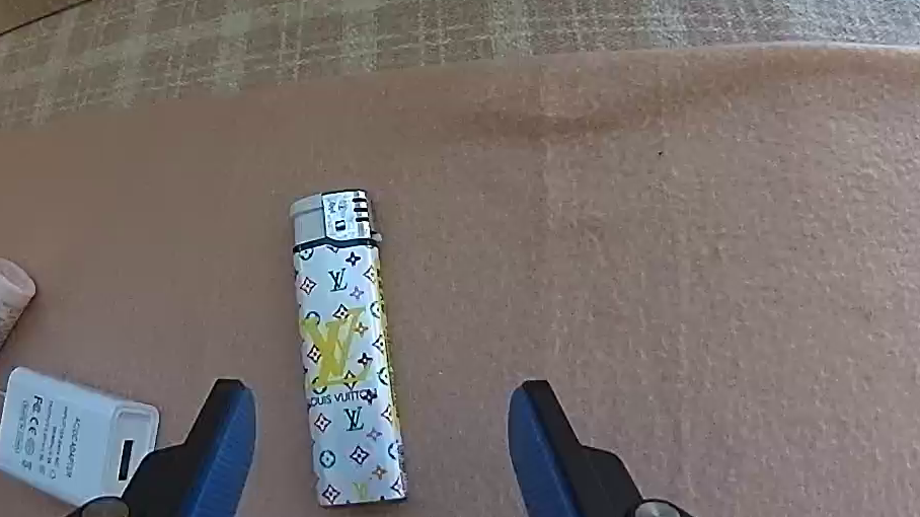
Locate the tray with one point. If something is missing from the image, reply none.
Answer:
none
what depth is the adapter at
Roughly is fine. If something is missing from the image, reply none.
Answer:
16 cm.
